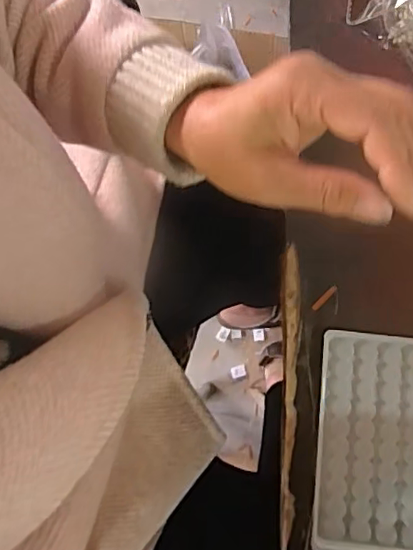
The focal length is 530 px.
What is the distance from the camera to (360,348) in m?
0.37

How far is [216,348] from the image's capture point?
43.78 inches

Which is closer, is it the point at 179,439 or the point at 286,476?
the point at 286,476

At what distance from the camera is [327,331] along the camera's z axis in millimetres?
373

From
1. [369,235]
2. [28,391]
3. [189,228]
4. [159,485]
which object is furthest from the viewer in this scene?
[189,228]

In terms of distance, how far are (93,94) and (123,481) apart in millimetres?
293

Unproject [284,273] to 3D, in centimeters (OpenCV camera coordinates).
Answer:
(5.6, -0.4, 38.5)

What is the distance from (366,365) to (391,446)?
51 mm

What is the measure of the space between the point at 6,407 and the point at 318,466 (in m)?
0.23

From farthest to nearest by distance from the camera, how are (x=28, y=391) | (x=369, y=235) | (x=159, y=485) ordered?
(x=159, y=485), (x=369, y=235), (x=28, y=391)

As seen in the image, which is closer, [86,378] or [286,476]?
[86,378]

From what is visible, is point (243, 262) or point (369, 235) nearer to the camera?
point (369, 235)

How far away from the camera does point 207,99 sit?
26.6 cm

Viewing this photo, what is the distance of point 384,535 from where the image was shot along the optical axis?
37.4cm

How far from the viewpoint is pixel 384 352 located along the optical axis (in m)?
0.37

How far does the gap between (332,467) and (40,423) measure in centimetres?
21.5

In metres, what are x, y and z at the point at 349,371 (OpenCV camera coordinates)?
(0.097, 0.061, 0.375)

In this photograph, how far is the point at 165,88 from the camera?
0.27 metres

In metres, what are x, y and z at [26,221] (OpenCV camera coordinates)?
(-0.084, -0.028, 0.260)

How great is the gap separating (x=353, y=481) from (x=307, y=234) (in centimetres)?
15.8

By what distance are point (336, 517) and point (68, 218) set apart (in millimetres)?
253

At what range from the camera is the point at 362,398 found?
0.37 metres

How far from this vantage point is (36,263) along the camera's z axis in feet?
0.87
